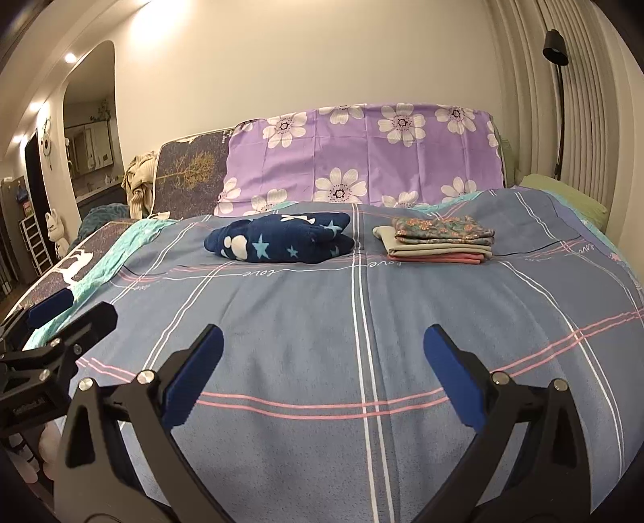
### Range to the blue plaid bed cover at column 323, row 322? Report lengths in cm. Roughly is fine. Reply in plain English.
That's 34 cm.

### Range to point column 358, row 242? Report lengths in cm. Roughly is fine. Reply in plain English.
That's 68 cm.

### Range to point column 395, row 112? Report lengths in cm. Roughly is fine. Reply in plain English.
That's 105 cm.

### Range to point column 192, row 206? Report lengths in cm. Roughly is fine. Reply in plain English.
That's 115 cm.

